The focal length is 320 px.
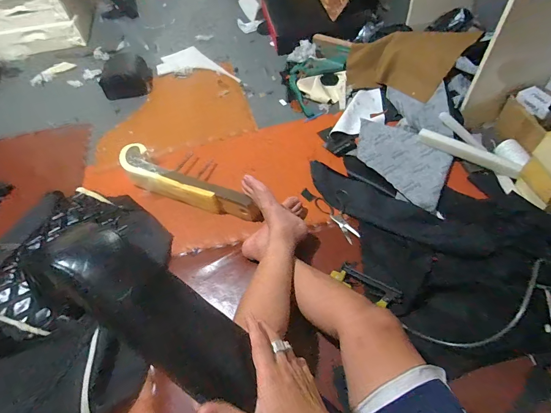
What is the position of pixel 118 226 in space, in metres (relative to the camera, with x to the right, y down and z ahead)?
(-0.485, 0.063, 1.015)

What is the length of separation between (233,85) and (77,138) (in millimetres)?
652

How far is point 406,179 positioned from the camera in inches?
38.35

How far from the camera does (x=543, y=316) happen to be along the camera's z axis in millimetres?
792

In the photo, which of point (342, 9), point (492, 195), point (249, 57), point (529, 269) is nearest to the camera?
point (529, 269)

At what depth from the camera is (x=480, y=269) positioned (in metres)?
0.820

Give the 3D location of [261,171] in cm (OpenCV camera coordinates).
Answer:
(-4.5, -12.2, 111.1)

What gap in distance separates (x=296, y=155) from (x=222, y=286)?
0.515 m

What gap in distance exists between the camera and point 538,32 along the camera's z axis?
100.9cm

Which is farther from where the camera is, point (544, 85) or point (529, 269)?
point (544, 85)

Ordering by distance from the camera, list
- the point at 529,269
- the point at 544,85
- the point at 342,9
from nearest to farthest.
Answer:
the point at 529,269
the point at 544,85
the point at 342,9

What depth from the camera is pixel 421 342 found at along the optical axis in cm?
78.5

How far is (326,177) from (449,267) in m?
0.458

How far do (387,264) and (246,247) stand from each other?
15.54 inches

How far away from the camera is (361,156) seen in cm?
108.9

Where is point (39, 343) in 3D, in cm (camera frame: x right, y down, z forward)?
(-58.1, 33.9, 81.7)

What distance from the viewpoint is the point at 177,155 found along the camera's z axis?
1.199 m

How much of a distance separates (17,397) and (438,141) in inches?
54.07

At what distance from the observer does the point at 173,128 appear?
128.8cm

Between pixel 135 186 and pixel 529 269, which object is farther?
pixel 135 186

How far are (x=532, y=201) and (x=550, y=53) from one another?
539 millimetres

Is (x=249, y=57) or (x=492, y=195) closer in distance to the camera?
(x=492, y=195)

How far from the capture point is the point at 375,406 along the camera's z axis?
54.0 cm
